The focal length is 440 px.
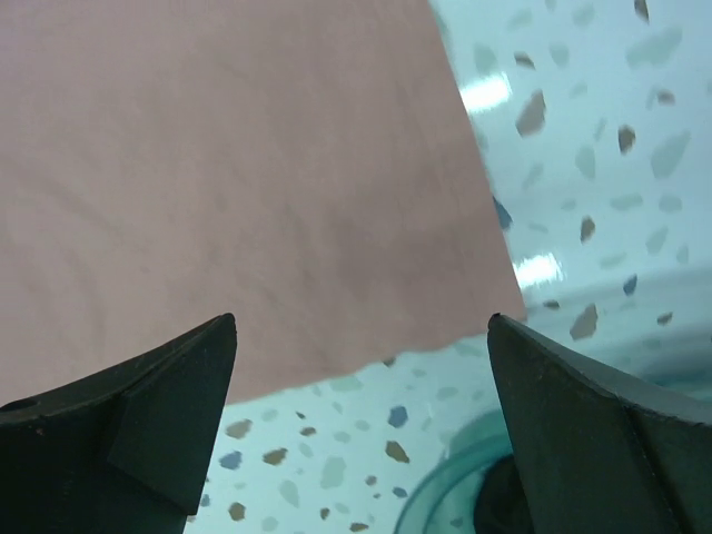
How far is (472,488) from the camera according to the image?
281 millimetres

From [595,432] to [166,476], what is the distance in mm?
91

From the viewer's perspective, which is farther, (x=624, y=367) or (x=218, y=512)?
(x=218, y=512)

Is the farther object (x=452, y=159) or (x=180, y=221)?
(x=180, y=221)

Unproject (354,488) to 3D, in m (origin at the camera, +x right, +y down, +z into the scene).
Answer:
(-0.007, 0.144, 0.293)

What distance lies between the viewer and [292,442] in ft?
0.950

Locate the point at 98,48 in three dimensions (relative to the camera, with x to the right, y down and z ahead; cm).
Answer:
(-14.9, -12.6, 24.2)

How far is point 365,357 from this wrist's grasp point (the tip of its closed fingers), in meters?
0.123

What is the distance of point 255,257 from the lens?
0.261 metres

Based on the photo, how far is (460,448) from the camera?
10.88 inches

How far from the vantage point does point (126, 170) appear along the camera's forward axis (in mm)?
257

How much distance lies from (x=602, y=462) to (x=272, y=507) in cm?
28.2

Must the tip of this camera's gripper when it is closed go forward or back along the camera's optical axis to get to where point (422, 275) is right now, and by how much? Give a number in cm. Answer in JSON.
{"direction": "forward", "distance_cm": 10.3}

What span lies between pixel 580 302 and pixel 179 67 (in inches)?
10.18

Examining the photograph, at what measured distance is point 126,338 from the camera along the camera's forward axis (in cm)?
28.4

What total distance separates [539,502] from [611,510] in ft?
0.112

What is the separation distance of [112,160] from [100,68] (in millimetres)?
51

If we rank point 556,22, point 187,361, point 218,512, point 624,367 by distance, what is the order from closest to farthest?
point 187,361 < point 556,22 < point 624,367 < point 218,512

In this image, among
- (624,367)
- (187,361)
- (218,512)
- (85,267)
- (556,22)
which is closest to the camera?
(187,361)

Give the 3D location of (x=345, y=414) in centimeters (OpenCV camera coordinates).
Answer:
(-1.2, 9.0, 28.0)

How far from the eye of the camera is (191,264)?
0.874 feet

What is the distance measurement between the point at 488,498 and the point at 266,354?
0.168m

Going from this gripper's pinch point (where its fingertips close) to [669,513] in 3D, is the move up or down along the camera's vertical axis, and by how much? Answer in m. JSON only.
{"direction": "down", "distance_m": 0.018}

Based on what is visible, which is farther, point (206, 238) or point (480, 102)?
point (206, 238)

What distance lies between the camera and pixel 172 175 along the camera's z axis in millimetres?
254

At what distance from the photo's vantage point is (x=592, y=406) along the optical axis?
82mm

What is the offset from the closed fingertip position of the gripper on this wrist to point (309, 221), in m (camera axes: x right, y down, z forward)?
(-0.030, -0.048, 0.102)
